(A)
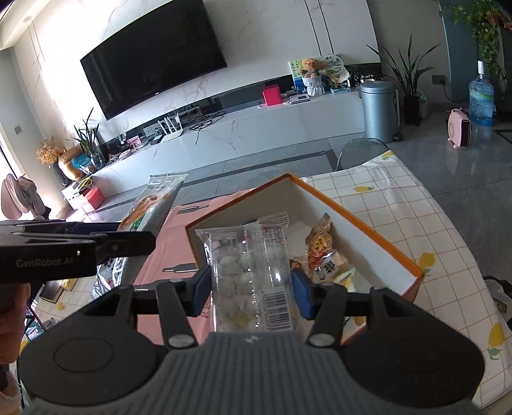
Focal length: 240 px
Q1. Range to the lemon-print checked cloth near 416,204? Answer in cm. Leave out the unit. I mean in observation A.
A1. 40.6

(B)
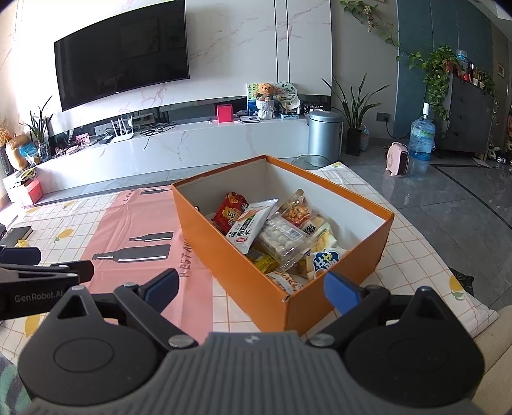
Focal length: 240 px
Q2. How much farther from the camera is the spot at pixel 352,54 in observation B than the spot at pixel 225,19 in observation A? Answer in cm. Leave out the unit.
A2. 33.3

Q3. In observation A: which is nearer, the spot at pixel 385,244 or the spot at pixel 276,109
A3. spot at pixel 385,244

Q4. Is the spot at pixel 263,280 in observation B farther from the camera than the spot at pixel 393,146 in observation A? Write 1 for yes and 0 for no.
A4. 0

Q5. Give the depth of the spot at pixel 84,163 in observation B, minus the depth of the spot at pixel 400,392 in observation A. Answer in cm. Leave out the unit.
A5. 154.1

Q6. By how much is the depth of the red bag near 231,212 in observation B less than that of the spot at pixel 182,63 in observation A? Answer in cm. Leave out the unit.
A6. 102.0

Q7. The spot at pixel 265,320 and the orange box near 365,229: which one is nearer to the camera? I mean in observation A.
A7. spot at pixel 265,320

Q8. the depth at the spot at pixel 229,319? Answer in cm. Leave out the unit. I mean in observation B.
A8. 29.5

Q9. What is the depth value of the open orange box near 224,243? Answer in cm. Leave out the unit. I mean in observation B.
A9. 26.1

